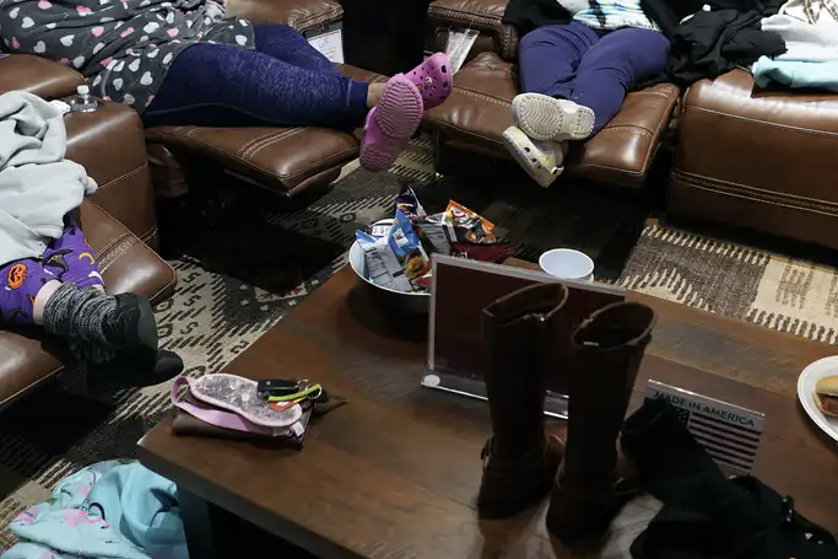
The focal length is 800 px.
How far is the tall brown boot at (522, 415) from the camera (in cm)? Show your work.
Opposite edges: (523, 287), (516, 515)
Real span: about 26.5 cm
Apparent span = sqrt((523 - 516)^2 + (515 - 287)^2) = 228 px
Distance = focal length * real span / apparent span = 800 * 26.5 / 228 = 93.0 cm
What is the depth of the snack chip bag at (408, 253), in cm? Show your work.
Opposite edges: (395, 216), (427, 286)
Real span: about 13.5 cm
Apparent span = sqrt((427 - 395)^2 + (286 - 216)^2) = 77 px
Distance = focal length * real span / apparent span = 800 * 13.5 / 77 = 140.3 cm
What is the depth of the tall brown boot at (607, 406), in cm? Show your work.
Opposite edges: (619, 301), (583, 542)
Real span: about 26.6 cm
Apparent span = sqrt((619 - 583)^2 + (542 - 301)^2) = 244 px
Distance = focal length * real span / apparent span = 800 * 26.6 / 244 = 87.2 cm
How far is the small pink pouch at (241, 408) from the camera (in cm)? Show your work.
Opposite edges: (171, 399), (310, 413)
Real span: about 20.1 cm
Apparent span = sqrt((310 - 171)^2 + (413 - 399)^2) = 140 px
Distance = focal length * real span / apparent span = 800 * 20.1 / 140 = 114.9 cm
